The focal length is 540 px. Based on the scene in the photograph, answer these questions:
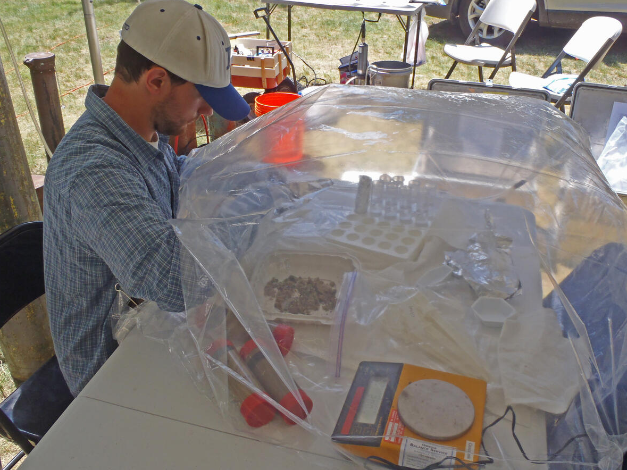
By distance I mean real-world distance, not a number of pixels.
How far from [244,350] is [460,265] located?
509 mm

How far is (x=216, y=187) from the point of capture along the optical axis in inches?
55.6

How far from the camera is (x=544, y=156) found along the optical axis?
1506 millimetres

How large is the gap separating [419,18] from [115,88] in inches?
137

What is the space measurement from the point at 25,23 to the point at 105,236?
7.17 m

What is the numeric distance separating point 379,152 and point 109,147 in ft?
2.34

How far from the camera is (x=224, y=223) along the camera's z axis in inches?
44.7

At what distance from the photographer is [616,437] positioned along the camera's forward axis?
856mm

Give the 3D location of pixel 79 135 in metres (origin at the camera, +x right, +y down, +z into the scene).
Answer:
(-0.56, -0.24, 1.28)

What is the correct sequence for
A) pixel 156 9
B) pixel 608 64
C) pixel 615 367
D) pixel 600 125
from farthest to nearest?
pixel 608 64
pixel 600 125
pixel 156 9
pixel 615 367

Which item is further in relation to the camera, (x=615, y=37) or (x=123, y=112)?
(x=615, y=37)

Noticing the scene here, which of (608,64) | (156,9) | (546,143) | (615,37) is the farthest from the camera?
(608,64)

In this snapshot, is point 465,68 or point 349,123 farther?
point 465,68

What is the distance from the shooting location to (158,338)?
1118 mm

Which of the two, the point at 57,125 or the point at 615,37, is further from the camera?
the point at 615,37

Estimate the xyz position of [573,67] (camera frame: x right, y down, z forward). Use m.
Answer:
(2.72, -1.76, 5.56)

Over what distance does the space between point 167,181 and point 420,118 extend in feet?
2.57

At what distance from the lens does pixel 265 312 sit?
1064 millimetres

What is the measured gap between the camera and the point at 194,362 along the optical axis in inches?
40.8

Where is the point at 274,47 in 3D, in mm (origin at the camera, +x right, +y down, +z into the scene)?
(-292, -1402, 3996)

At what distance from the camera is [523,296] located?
3.65 ft

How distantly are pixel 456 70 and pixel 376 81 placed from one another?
2.12 m

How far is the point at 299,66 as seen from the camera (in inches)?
218
